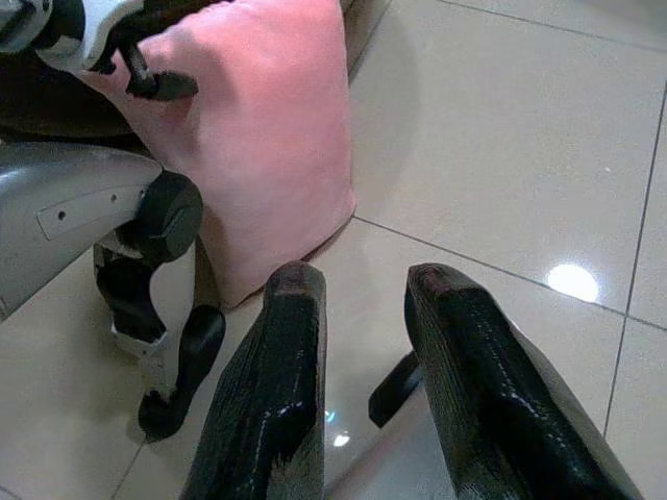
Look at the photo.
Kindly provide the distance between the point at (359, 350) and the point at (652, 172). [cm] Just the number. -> 56.2
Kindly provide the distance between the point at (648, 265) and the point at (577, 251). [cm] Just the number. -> 10.1
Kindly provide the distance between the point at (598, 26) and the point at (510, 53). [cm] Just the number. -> 19.4
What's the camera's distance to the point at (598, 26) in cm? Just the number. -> 83.6
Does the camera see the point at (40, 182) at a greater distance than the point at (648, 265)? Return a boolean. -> false
